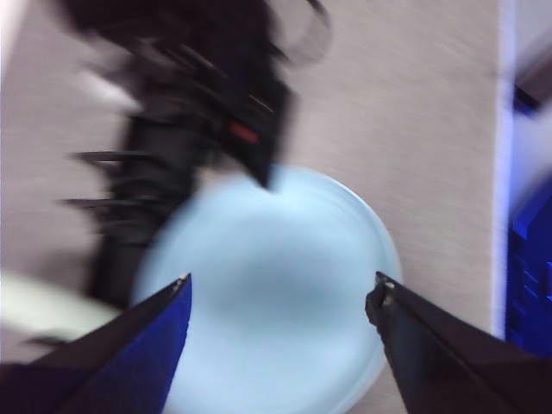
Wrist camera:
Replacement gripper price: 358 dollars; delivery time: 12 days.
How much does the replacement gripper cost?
The replacement gripper costs 358 dollars.

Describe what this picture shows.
A blurry view shows two dark gripper fingers in front of a pale blue round plate on a greyish surface, with black equipment at the upper left and a bright blue object at the right edge.

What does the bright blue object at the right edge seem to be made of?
Probably plastic

If the gripper were to line up with the blue plate at (268, 292), would it shift left or right?
left

tcp to the blue plate at (268, 292) along the approach axis, how far
around 16.8 cm

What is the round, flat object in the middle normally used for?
Serving or holding food

